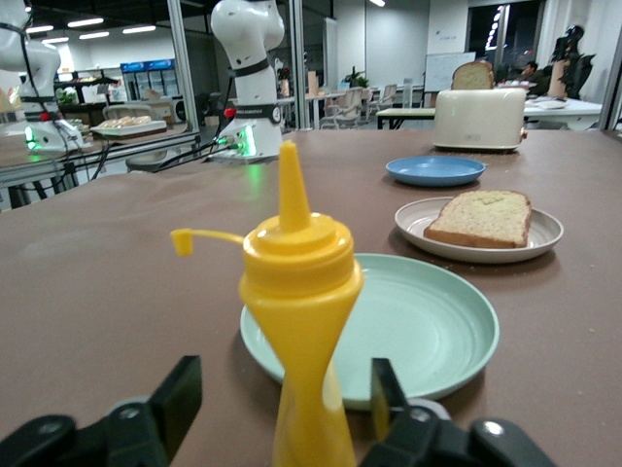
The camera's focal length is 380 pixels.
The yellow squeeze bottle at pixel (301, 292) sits 4.6 in from the camera.
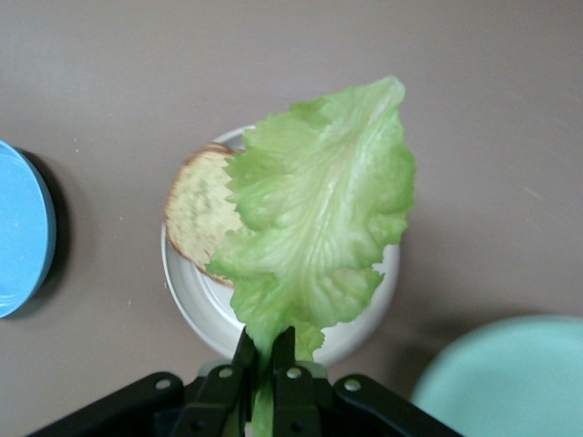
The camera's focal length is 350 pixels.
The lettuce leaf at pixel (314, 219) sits 5.2 in from the camera.
